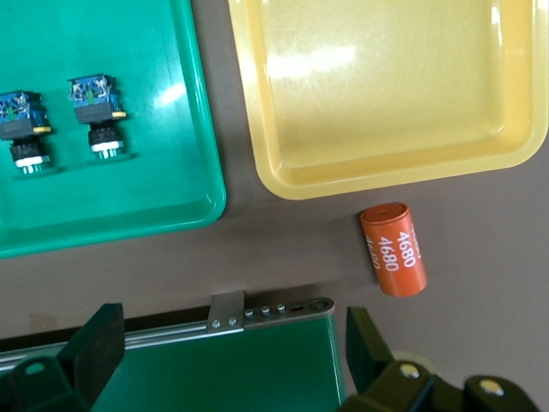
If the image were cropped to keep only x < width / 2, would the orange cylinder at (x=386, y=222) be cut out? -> yes
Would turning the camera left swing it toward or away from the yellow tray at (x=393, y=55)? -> away from
